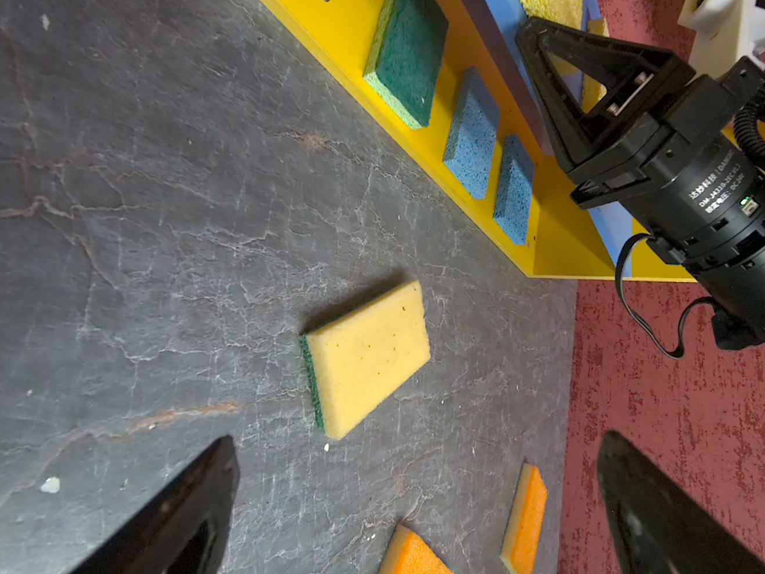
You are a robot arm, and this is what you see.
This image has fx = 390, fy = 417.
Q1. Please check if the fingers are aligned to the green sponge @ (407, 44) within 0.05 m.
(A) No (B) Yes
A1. A

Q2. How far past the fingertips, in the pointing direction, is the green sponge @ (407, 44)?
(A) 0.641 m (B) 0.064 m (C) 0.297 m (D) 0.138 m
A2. C

